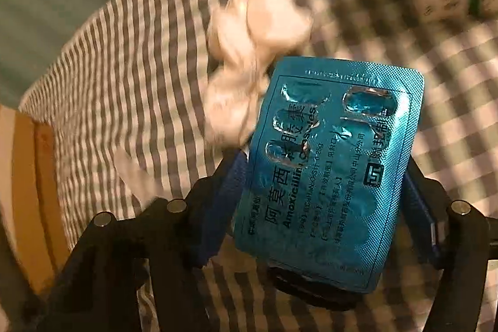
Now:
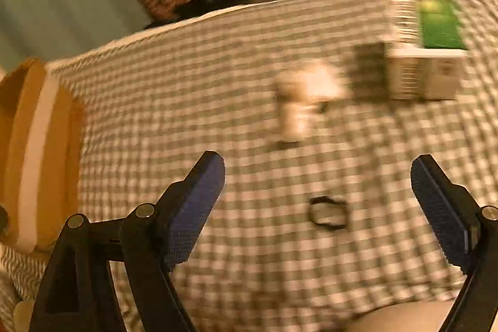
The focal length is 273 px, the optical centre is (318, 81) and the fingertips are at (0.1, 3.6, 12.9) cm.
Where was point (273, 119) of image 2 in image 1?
[206, 104]
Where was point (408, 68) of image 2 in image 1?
out of view
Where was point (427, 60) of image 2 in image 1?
out of view
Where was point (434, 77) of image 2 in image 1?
out of view
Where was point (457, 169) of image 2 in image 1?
out of view
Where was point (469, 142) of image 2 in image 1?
out of view
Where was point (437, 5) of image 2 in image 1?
out of view
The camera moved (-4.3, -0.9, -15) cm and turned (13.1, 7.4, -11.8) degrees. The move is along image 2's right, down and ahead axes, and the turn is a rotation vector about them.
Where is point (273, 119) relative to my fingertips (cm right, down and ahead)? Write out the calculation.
Match in image 1: (206, 104)
Lens distortion: small
Without the rotation = (206, 104) rotated by (-13.1, -7.4, 11.8) degrees = (148, 142)
Parallax in x = 148 - 273 = -125 px
Pixels from centre = 148 - 318 = -170 px
Depth = (focal length × move right - pixels from centre × move ahead) / parallax = (273 × (-4.3) - (-170) × (-15)) / (-125) = (-1173.9 - 2550) / (-125) = -3723.9 / (-125) = 29.8 cm
Right of the camera ≈ -5.1 cm
Down from the camera ≈ 4.2 cm
Offset = (right, down, depth) - fingertips = (-5.1, 4.2, 29.8) - (0.1, 3.6, 12.9) = (-5.2, 0.6, 16.9) cm
Between the fingers? no
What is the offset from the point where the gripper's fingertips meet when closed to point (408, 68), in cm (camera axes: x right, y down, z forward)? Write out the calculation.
Match in image 1: out of view, so can't triangulate
Estimated depth ≈ 25.6 cm
Right of the camera ≈ 8.7 cm
Down from the camera ≈ -1.3 cm
Offset = (right, down, depth) - fingertips = (8.7, -1.3, 25.6) - (0.1, 3.6, 12.9) = (8.6, -4.9, 12.7) cm
Between the fingers? no
